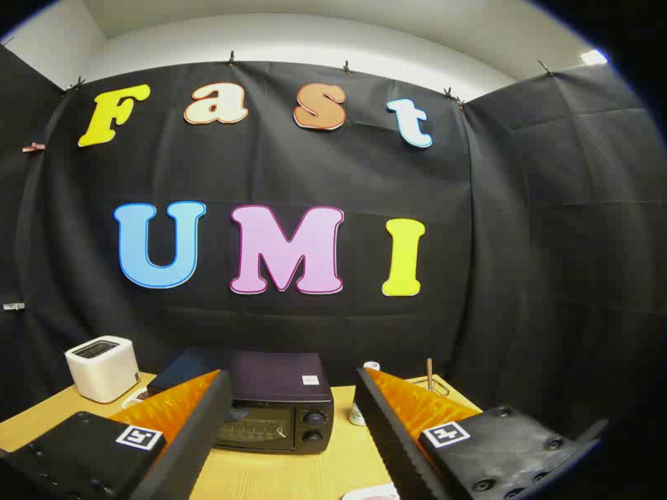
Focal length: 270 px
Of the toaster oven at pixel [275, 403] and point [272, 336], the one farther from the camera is point [272, 336].
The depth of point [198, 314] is 74.9 cm.
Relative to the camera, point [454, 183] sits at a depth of 107.1 cm.
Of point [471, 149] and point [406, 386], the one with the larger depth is point [471, 149].
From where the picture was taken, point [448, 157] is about 107.9 cm away.
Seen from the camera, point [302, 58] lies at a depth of 97.7 cm.
